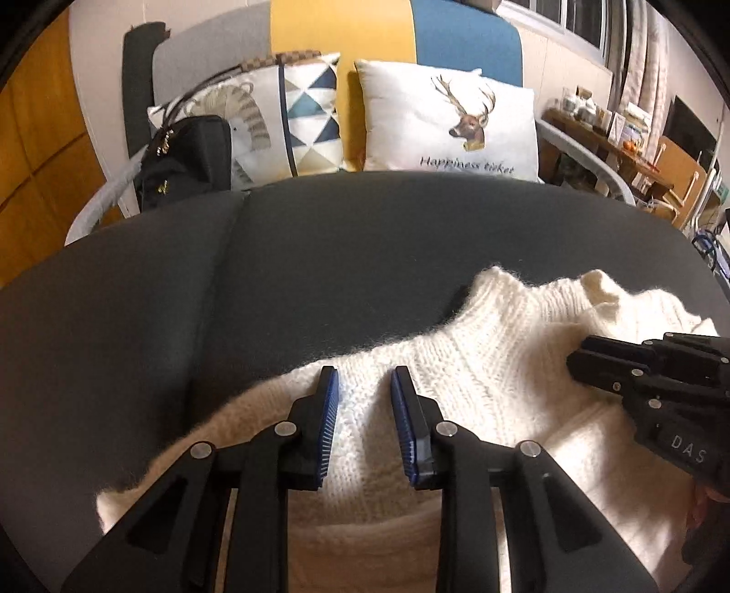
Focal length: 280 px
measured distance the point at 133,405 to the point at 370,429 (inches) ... 5.5
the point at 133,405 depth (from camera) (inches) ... 4.7
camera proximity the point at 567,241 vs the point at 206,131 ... point at 567,241
